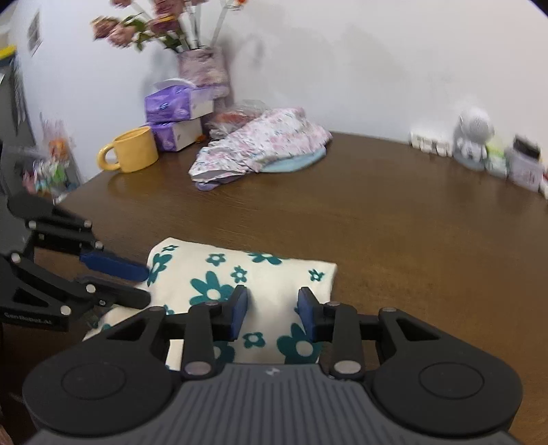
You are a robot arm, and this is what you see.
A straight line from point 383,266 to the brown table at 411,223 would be 9.4cm long.
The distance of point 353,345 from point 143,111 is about 106.7cm.
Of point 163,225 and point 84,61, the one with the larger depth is point 84,61.
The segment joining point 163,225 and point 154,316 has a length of 26.3cm.
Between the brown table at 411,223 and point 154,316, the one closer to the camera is point 154,316.
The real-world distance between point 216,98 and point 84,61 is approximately 95.6cm.
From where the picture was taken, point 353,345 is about 6.9cm away.
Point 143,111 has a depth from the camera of 83.7cm.
